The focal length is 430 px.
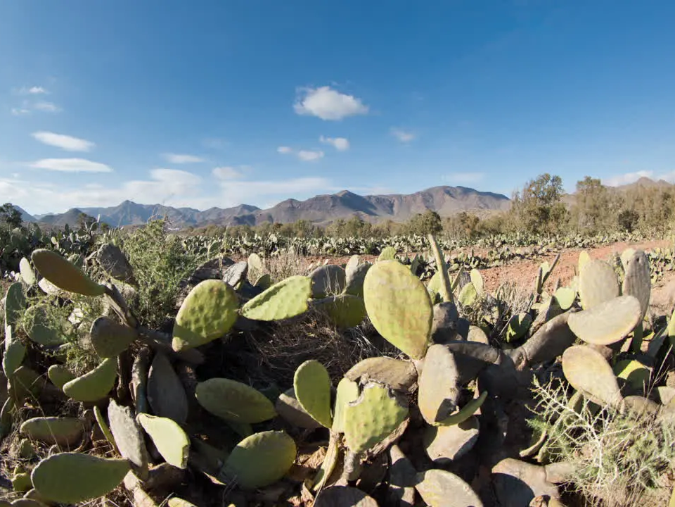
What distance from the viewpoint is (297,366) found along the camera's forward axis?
259 centimetres

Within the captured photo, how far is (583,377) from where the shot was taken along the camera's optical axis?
6.87ft

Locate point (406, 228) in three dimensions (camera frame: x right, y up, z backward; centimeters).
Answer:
(646, 235, -4079)

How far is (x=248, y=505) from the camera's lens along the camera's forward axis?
6.26 feet

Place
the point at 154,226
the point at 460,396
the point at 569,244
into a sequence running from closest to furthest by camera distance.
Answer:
the point at 460,396 < the point at 154,226 < the point at 569,244

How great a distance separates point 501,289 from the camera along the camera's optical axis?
12.3ft

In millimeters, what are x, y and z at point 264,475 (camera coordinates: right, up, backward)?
(-326, -988, -1897)

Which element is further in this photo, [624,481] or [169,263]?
[169,263]

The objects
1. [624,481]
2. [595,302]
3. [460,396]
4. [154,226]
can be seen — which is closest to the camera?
[624,481]

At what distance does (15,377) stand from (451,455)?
7.78ft

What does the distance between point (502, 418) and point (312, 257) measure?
7.72 meters

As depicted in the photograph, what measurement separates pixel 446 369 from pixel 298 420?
0.79 m

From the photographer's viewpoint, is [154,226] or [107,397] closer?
[107,397]

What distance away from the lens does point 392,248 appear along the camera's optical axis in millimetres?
3806

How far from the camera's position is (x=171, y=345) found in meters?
2.25

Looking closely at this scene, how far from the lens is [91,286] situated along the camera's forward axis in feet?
6.97

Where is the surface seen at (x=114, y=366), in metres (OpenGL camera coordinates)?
(-1.16, -0.59, -2.19)

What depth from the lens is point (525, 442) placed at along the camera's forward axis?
2.06m

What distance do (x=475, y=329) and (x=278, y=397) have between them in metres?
1.15

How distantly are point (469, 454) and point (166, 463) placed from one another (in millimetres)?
1383

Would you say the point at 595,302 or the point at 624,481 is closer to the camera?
the point at 624,481

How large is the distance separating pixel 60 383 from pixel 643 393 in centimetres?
308

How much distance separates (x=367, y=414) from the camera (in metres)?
1.67
